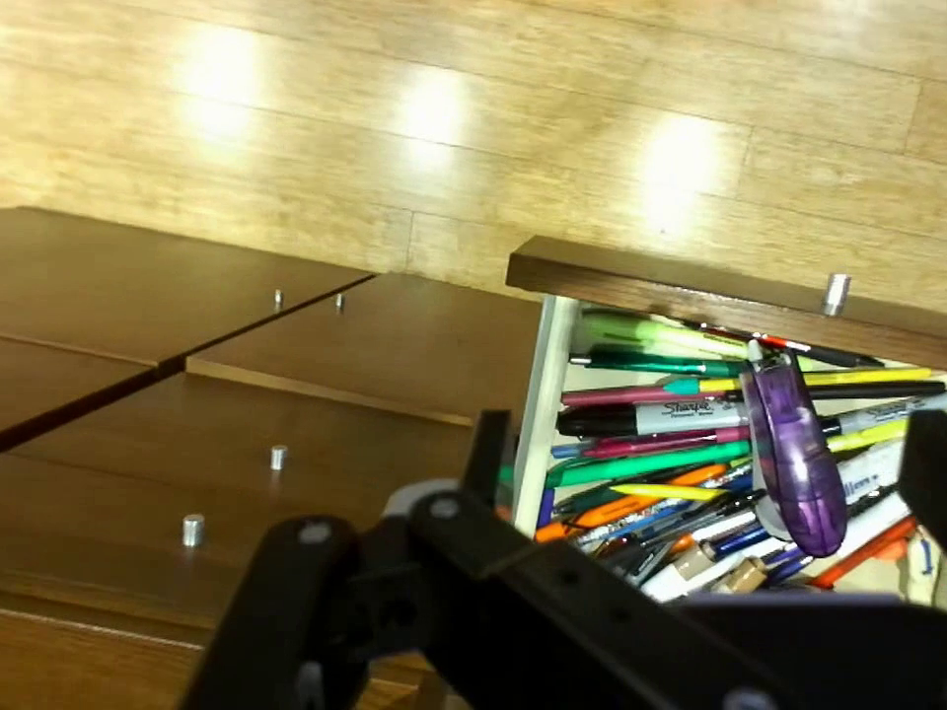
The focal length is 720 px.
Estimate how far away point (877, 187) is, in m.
1.319
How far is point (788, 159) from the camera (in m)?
1.316
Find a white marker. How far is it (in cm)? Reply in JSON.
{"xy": [873, 471], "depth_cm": 45.5}
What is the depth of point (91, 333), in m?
0.778
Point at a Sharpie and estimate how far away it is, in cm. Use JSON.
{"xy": [662, 419], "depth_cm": 45.9}
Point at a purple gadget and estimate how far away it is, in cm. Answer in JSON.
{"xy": [803, 469], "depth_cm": 40.7}
